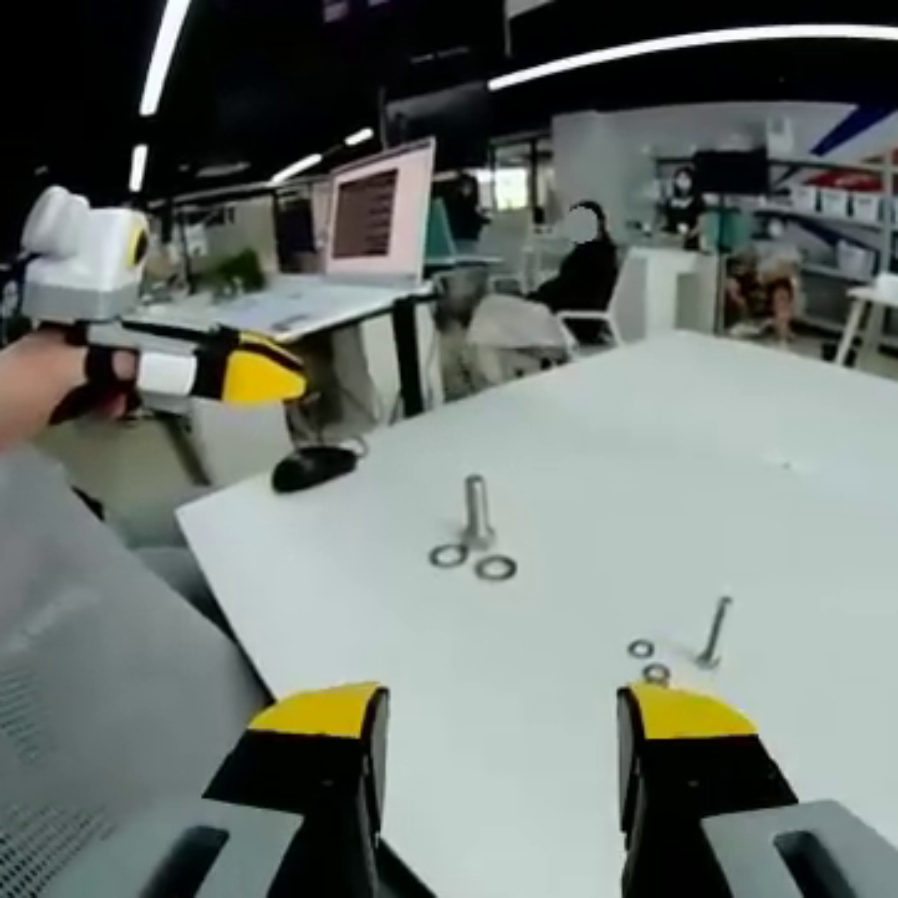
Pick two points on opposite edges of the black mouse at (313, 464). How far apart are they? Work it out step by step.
Actual span ≈ 10.4 cm
Endpoints: (273, 478), (351, 452)
Apparent span = sqrt((351 - 273)^2 + (478 - 452)^2) = 82 px
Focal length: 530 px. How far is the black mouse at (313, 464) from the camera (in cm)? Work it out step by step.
Depth = focal length * actual span / apparent span = 530 * 10.4 / 82 = 67.2 cm
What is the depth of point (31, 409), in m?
0.21
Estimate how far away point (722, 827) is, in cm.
5.4
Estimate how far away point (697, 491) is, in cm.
53.8
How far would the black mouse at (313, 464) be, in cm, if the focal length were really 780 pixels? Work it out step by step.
Depth = focal length * actual span / apparent span = 780 * 10.4 / 82 = 98.9 cm
